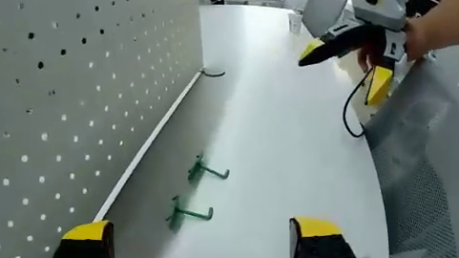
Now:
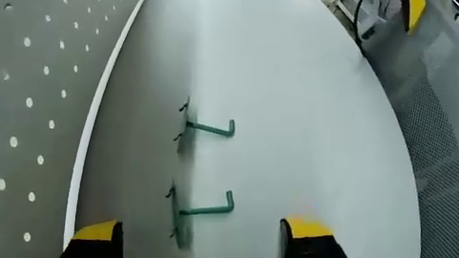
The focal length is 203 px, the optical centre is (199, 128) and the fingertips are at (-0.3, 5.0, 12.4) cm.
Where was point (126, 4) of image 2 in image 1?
[181, 78]
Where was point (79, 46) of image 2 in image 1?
[133, 104]
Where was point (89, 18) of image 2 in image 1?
[144, 81]
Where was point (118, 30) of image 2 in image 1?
[172, 97]
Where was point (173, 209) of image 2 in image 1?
[174, 205]
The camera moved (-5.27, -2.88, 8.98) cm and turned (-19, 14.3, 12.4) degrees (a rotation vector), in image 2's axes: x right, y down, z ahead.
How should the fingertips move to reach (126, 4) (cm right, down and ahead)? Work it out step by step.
Match in image 1: (181, 78)
Lens distortion: too large to triangulate
Estimated depth ≈ 22.0 cm
Right of the camera ≈ -9.8 cm
Down from the camera ≈ -16.5 cm
Offset = (right, down, depth) - fingertips = (-9.8, -16.5, 22.0) - (-0.3, 5.0, 12.4) = (-9.5, -21.5, 9.6) cm
Would closing now pinch that exact spot? no
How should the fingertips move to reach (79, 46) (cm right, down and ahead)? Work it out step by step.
Match in image 1: (133, 104)
Lens distortion: too large to triangulate
Estimated depth ≈ 13.5 cm
Right of the camera ≈ -9.9 cm
Down from the camera ≈ -6.7 cm
Offset = (right, down, depth) - fingertips = (-9.9, -6.7, 13.5) - (-0.3, 5.0, 12.4) = (-9.6, -11.7, 1.1) cm
Would closing now pinch that exact spot? no
